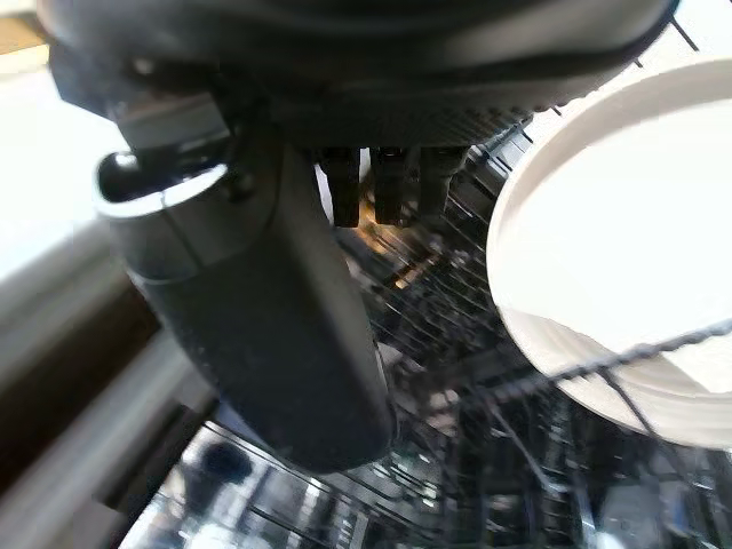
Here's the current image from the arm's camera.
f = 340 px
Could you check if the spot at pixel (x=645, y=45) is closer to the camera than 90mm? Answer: yes
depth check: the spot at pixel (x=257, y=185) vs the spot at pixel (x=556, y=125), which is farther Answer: spot at pixel (x=556, y=125)
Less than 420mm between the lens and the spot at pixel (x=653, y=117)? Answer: yes
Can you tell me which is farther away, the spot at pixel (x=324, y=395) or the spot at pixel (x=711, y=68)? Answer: spot at pixel (x=711, y=68)
